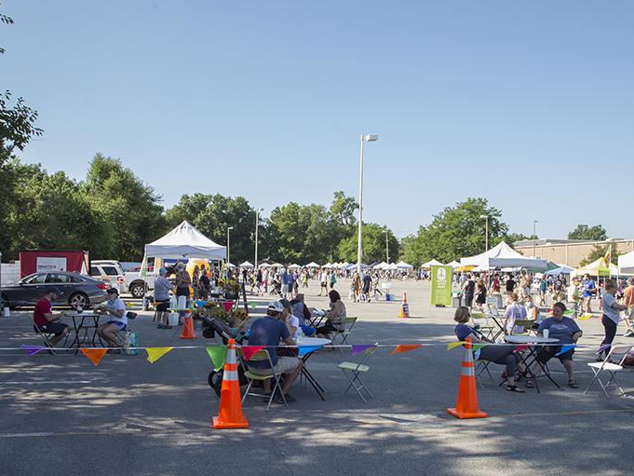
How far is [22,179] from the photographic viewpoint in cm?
3638

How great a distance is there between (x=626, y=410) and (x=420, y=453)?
3484 millimetres

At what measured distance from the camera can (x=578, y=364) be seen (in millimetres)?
10213

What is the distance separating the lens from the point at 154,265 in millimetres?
30047

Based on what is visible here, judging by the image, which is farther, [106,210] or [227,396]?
[106,210]

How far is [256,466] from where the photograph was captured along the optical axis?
4.80m

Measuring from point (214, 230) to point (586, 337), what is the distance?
69543 millimetres

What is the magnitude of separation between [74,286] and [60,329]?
35.0ft

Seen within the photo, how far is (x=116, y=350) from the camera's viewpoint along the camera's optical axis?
1103 cm

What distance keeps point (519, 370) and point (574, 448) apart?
3119 millimetres

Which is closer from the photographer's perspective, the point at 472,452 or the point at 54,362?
the point at 472,452

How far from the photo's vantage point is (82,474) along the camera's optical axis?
15.0 feet

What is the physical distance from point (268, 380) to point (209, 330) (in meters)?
2.27

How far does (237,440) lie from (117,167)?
54316mm

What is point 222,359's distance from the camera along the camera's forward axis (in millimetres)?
6390

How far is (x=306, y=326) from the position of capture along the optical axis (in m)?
11.1

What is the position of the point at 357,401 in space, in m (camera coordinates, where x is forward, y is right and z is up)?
(7.19, 0.56, -2.21)

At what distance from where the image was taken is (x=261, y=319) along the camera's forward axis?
7.20 m

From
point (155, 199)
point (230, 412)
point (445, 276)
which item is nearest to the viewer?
point (230, 412)

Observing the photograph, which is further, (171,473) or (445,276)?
(445,276)

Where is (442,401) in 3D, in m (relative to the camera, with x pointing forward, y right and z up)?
(7.14, 1.71, -2.22)

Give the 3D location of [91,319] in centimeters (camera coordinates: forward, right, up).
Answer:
(1704, -713, -257)

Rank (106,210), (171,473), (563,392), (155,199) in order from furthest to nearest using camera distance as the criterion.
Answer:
(155,199) → (106,210) → (563,392) → (171,473)
